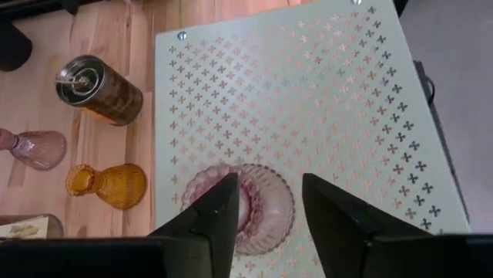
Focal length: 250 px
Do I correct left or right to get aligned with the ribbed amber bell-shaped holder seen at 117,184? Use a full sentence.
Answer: For alignment with the ribbed amber bell-shaped holder seen at 117,184, the direction of travel is left.
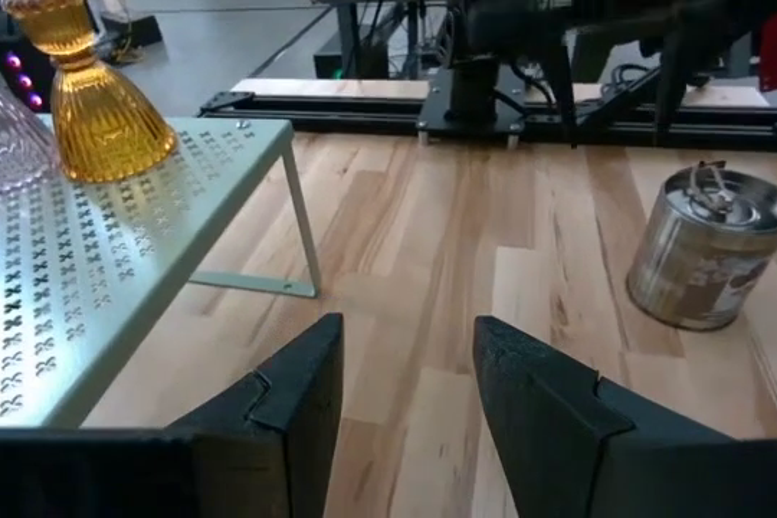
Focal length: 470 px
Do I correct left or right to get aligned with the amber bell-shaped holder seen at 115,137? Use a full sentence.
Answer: For alignment with the amber bell-shaped holder seen at 115,137, the direction of travel is left.
